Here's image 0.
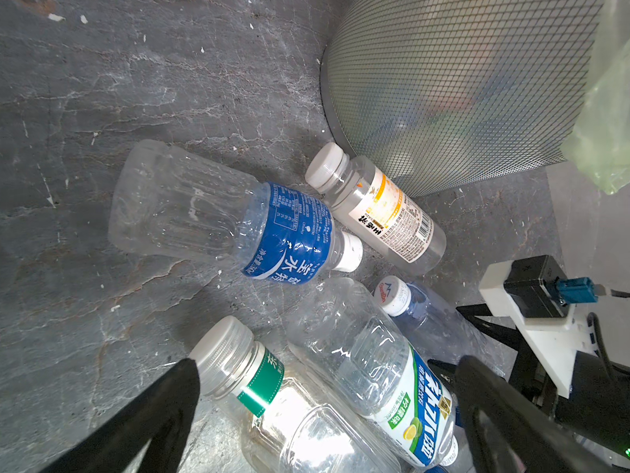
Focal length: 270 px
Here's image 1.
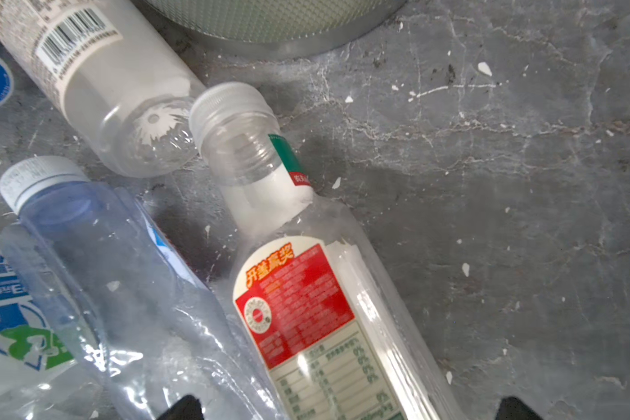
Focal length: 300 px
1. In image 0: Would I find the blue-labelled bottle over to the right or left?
Left.
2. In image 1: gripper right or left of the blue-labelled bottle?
Right.
